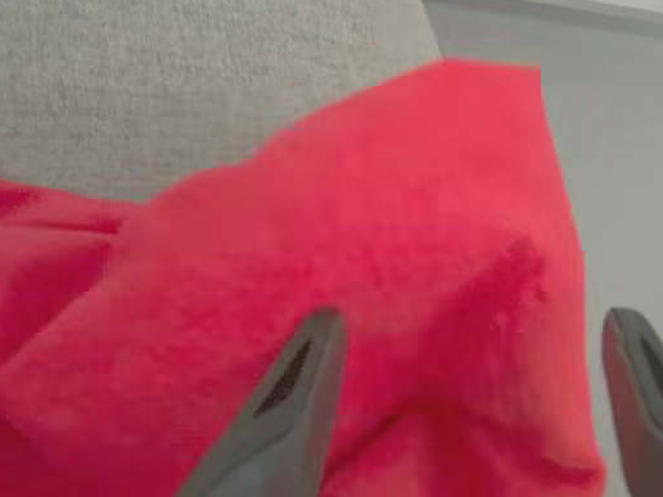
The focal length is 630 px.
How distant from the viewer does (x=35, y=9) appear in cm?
24.0

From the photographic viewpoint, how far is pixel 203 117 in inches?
9.58

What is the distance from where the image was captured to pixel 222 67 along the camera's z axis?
24.0 cm

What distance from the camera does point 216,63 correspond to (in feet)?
0.791

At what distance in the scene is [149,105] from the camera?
239 millimetres

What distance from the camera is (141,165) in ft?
0.749

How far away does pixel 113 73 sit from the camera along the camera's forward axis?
0.240 m
